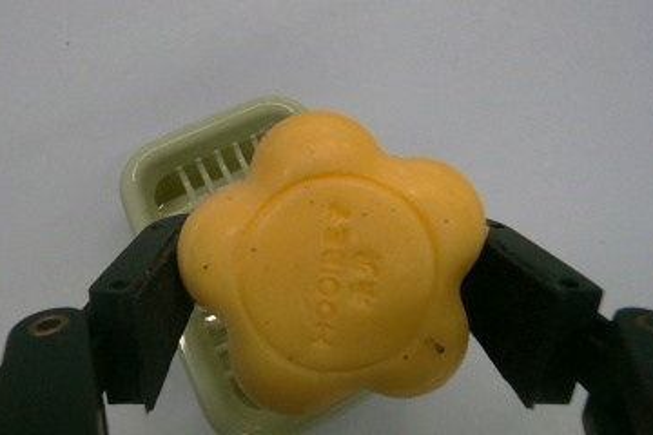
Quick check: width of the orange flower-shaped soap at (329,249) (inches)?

2.3 in

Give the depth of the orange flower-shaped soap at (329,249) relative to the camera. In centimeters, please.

6.9 cm

